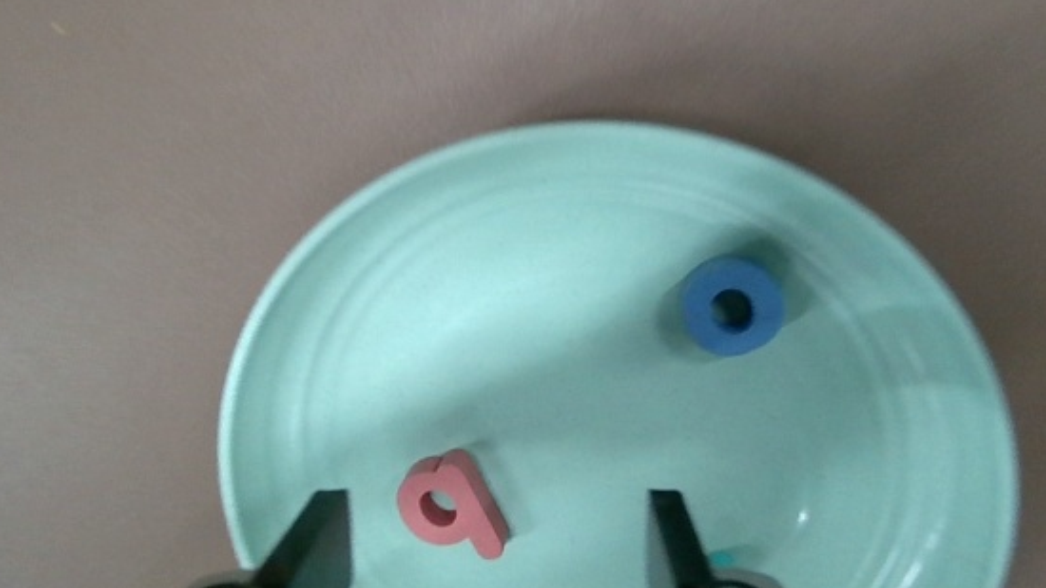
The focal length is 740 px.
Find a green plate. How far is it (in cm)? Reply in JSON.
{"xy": [406, 274], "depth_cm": 19.0}
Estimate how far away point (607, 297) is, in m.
0.19
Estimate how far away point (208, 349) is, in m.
0.21
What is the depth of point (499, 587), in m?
0.21
